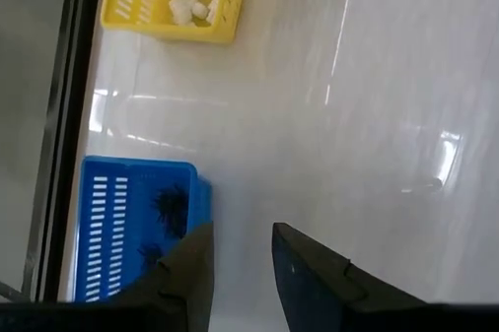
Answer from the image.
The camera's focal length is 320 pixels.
Does the end effector need a leftward or rightward shift to align with the blue basket at pixel [138, 232]?
left

How far past the fingertips, in the pointing direction, is the blue basket at pixel [138, 232]?
7.2 inches

